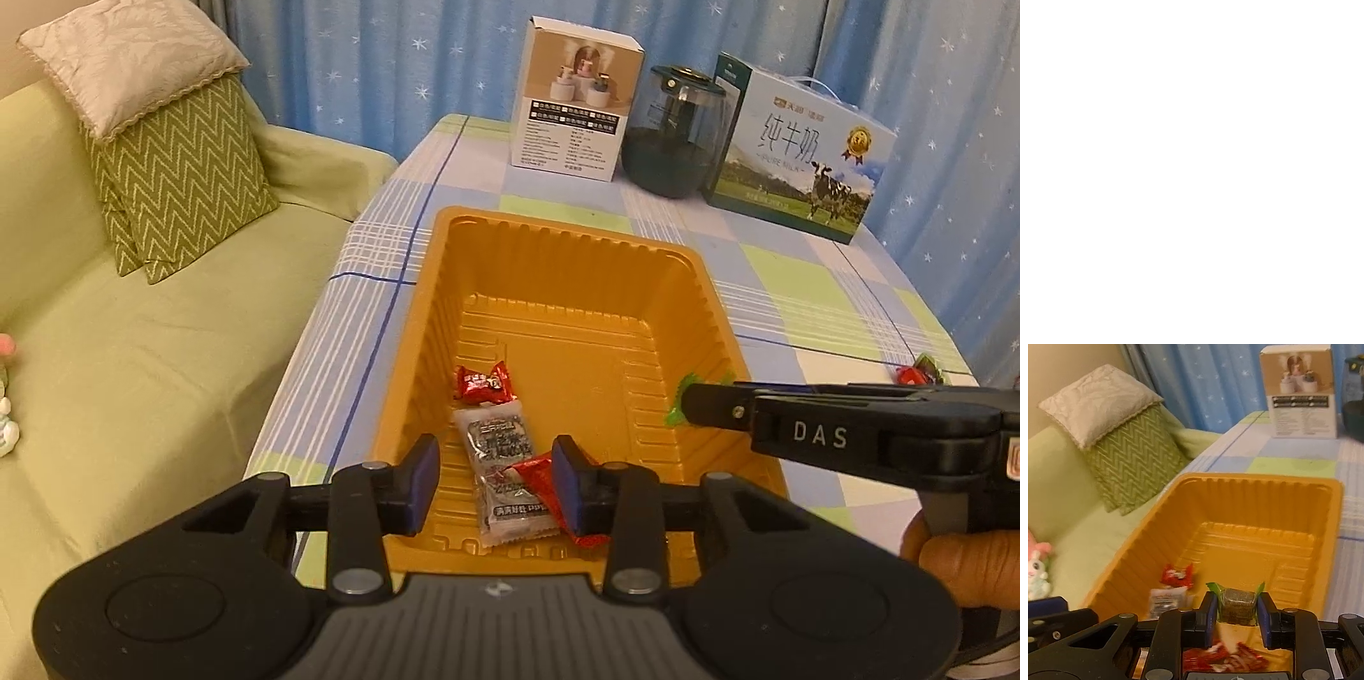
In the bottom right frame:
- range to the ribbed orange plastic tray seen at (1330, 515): 22.7 cm.
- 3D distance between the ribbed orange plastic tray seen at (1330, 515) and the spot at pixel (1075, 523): 118.9 cm.
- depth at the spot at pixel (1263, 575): 27.5 cm.
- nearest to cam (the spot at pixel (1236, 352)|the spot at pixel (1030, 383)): The spot at pixel (1236, 352).
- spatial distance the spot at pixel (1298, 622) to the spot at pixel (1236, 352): 99.9 cm.
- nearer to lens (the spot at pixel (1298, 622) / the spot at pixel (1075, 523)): The spot at pixel (1298, 622).
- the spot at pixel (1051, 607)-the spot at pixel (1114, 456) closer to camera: The spot at pixel (1051, 607).
